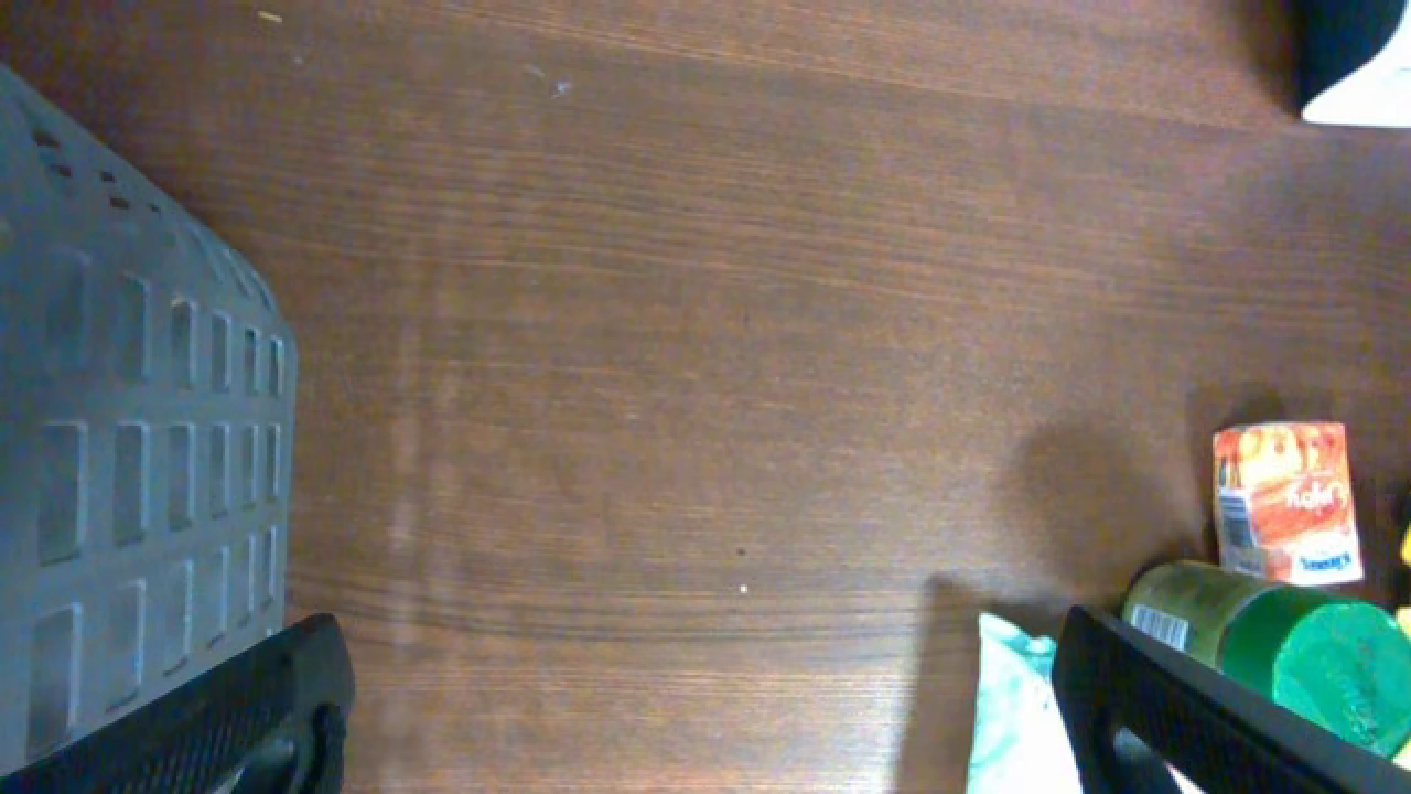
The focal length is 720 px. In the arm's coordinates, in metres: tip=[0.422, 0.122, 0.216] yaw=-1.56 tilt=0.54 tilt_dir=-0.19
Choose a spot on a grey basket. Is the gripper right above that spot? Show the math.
Grey basket: pixel (122, 486)
Where the gripper would land: (645, 509)
Offset right in the image ~ -0.132 m
Offset up in the image ~ 0.016 m
Image right, in the arm's axes = (cos(yaw), sin(yaw)) = (cos(-1.56), sin(-1.56)) = (0.011, -1.000)
Image up, in the arm's axes = (-sin(yaw), cos(yaw)) = (1.000, 0.011)
Move = offset right * image right + offset up * image up = -0.132 * (0.011, -1.000) + 0.016 * (1.000, 0.011) = (0.015, 0.132) m
Goal = tip + move = (0.422, 0.122) + (0.015, 0.132) = (0.437, 0.254) m
Distance to move = sqrt(0.015**2 + 0.132**2) = 0.133 m
Lined up (within 0.02 m)? 0.133 >= 0.02, so no
